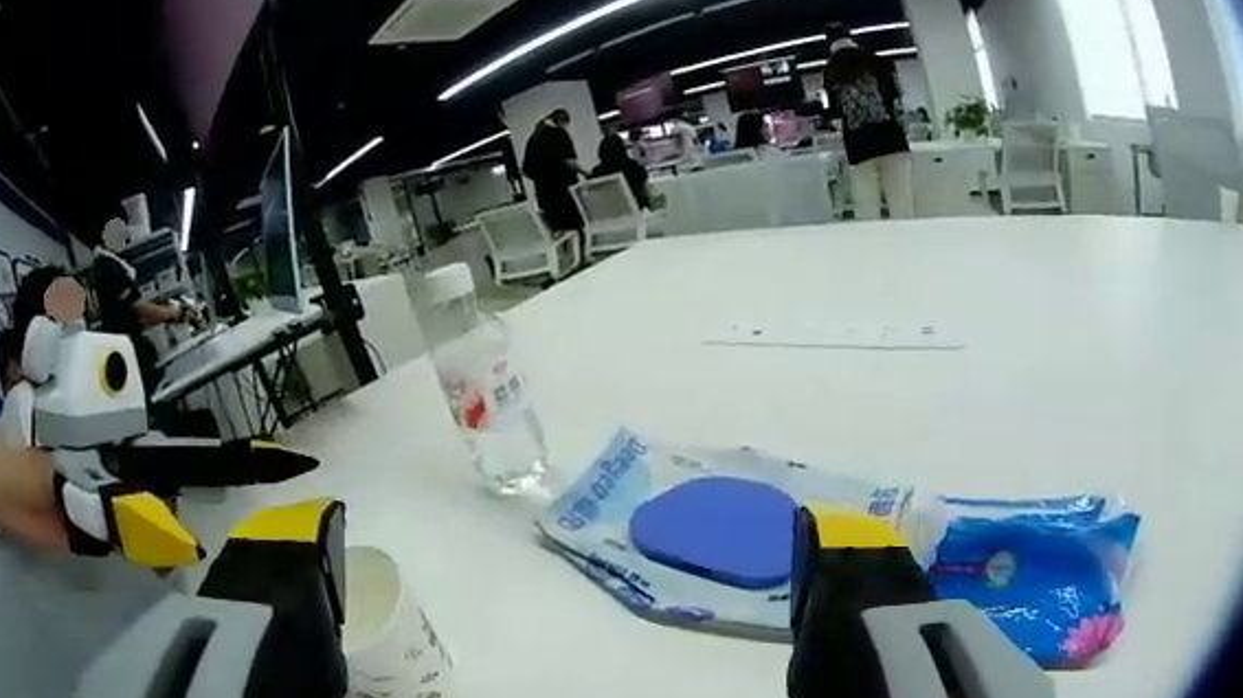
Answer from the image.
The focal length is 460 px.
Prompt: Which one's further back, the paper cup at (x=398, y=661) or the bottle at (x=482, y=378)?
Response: bottle

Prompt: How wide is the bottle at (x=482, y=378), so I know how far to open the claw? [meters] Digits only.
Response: 0.054

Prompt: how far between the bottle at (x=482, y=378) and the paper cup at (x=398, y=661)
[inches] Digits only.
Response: 7.7

